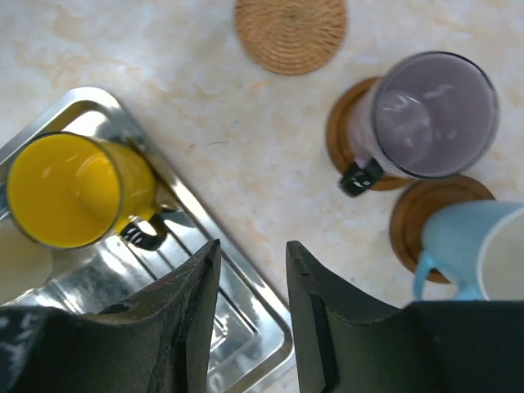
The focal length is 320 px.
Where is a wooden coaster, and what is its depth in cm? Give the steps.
Position in the image: (424, 198)
Edges: (392, 247), (469, 177)
Span in pixels = √((469 − 392)² + (247 − 177)²) = 104 px
Actual span ≈ 10.1 cm
Distance from the camera = focal length × actual span / span in pixels = 320 × 10.1 / 104 = 31.1 cm
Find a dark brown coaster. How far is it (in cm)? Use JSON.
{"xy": [339, 149], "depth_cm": 30.6}
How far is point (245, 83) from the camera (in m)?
0.31
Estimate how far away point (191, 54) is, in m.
0.31
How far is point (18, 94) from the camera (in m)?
0.31
